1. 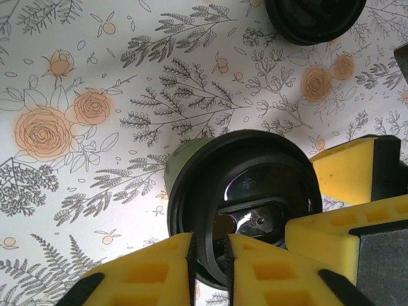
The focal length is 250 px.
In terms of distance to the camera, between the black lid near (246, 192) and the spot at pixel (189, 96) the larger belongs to the spot at pixel (189, 96).
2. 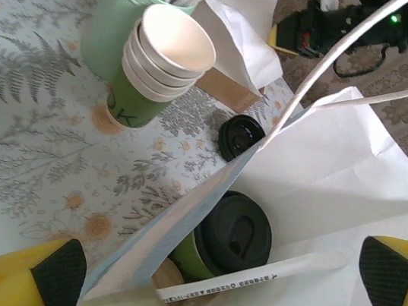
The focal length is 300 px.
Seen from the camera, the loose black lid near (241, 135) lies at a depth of 50.5 centimeters.
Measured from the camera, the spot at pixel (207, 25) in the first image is 22.2 centimeters away.
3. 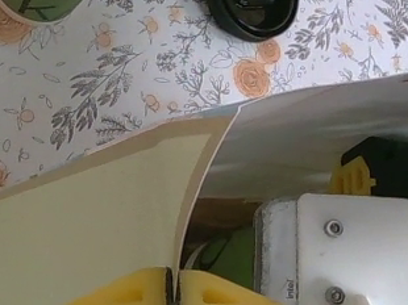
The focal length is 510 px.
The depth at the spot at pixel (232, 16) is 43.8 centimeters.
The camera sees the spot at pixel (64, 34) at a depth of 37.9 centimeters.
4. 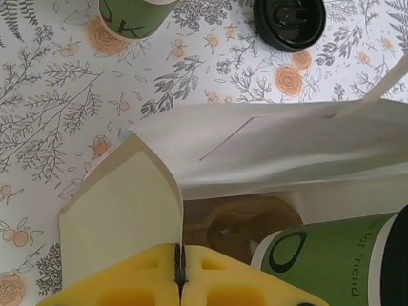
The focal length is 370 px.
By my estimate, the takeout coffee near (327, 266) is 17.8 centimeters from the camera.
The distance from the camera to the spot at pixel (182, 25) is 41.0 centimeters.
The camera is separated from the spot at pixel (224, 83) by 41.8 centimeters.
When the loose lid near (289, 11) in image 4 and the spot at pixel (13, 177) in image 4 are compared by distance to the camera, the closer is the spot at pixel (13, 177) in image 4.
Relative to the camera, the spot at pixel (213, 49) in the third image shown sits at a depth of 45.2 centimeters.
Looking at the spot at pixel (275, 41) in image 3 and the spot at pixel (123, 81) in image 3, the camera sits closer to the spot at pixel (123, 81) in image 3.
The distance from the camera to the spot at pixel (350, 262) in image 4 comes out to 16.7 centimeters.
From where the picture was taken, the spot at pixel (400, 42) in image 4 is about 55.5 centimeters away.
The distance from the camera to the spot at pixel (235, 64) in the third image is 46.1 centimeters.
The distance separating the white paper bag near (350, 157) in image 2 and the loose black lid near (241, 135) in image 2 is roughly 27.7 centimeters.
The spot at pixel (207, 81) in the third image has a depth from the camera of 44.0 centimeters.
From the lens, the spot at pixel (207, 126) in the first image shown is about 23.4 centimeters away.
